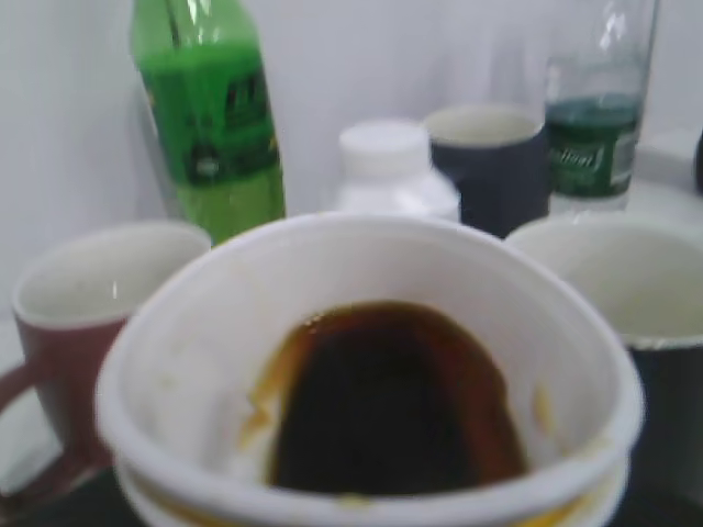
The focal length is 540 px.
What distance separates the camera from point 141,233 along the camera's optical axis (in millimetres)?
256

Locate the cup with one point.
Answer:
[210,331]

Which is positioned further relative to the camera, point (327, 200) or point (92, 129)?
point (92, 129)

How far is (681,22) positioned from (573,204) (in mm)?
254

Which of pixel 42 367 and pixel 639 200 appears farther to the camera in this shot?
pixel 639 200

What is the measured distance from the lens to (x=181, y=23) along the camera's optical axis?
248 mm

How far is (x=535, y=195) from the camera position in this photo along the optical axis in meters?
0.333

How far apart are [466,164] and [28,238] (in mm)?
272

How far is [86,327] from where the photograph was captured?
192 mm

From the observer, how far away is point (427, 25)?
0.382 m

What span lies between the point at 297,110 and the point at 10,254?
202 mm

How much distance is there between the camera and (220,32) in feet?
0.824

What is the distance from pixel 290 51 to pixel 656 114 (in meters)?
0.373

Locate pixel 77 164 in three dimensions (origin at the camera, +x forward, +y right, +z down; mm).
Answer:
(332, -167, -50)

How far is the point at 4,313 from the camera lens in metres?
0.350

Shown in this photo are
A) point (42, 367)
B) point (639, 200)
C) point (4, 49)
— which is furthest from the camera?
point (639, 200)

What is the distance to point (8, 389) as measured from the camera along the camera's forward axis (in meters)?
0.191

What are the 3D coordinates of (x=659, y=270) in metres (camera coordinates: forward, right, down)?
(0.204, 0.115, 0.009)
